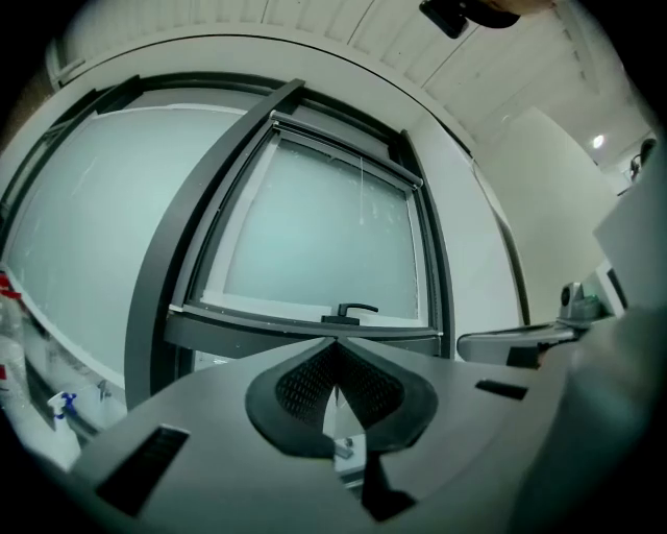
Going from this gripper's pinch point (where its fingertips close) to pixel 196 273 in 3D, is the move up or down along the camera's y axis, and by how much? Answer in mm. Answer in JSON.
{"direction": "up", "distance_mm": 34}

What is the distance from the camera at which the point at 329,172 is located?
63.4cm

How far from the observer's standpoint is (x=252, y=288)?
394mm

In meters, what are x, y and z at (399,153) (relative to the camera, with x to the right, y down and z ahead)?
(0.514, -0.869, 1.026)

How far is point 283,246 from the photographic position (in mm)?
464

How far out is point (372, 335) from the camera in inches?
16.08

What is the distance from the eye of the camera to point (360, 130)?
103.1 centimetres

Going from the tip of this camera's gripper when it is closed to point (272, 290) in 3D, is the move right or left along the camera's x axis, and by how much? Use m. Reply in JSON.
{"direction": "left", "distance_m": 0.176}

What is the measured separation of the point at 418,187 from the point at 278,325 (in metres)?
0.92

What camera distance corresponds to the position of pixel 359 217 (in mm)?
620

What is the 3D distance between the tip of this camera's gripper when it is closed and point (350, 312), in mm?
390

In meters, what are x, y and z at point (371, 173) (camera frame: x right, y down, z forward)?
(0.195, -0.472, 0.734)

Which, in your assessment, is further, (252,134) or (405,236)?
(405,236)

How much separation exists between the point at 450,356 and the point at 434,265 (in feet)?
1.20

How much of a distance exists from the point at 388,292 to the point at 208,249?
58.5 centimetres

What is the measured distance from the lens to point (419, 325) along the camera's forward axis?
563 mm

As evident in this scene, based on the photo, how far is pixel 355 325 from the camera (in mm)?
423

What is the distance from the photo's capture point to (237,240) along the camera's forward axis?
1.339 ft

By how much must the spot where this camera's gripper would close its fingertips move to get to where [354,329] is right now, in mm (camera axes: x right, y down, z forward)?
(50, 121, 299)

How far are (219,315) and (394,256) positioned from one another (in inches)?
24.75

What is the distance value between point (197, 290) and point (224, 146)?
0.41 metres

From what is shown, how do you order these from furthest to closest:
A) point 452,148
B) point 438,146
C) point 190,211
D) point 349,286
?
point 438,146 > point 452,148 > point 349,286 > point 190,211

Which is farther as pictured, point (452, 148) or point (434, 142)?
point (434, 142)

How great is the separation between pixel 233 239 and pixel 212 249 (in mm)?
73

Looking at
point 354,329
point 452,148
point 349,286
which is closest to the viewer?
point 354,329

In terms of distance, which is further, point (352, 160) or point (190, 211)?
point (352, 160)

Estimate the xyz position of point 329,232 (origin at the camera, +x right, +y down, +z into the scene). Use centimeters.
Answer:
(-1.4, -11.6, 54.5)
